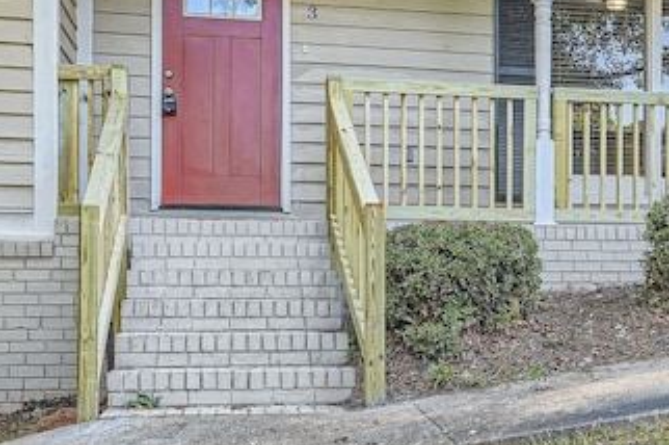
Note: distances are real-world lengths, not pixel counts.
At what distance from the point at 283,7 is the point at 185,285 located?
8.43 ft

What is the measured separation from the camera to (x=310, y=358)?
4.96 meters

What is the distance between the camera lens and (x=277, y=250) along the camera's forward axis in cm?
581

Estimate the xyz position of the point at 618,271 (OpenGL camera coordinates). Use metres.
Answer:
(2.02, -0.35, -6.26)

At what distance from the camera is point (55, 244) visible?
5784mm

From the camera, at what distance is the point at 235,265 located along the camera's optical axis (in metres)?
5.68

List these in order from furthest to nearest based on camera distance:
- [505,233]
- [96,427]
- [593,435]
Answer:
[505,233] → [96,427] → [593,435]

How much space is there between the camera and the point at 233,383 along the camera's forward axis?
4719 millimetres

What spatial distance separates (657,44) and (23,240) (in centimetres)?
506

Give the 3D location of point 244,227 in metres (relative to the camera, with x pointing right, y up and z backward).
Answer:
(-0.57, -0.03, -5.99)

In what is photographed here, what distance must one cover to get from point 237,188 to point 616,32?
3.36m

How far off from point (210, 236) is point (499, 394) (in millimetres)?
2389

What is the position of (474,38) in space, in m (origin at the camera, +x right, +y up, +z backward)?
(1.12, 1.47, -7.17)

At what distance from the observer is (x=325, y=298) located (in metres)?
5.36

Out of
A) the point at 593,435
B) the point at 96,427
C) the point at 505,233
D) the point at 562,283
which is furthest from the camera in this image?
the point at 562,283

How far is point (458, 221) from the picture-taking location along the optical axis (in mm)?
5995

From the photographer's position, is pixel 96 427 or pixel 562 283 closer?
pixel 96 427

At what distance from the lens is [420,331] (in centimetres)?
478

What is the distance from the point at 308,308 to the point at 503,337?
113 cm

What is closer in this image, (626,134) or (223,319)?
(223,319)

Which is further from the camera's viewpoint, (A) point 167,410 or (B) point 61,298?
(B) point 61,298

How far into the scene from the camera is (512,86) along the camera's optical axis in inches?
253

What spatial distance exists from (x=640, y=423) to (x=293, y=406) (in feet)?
5.84
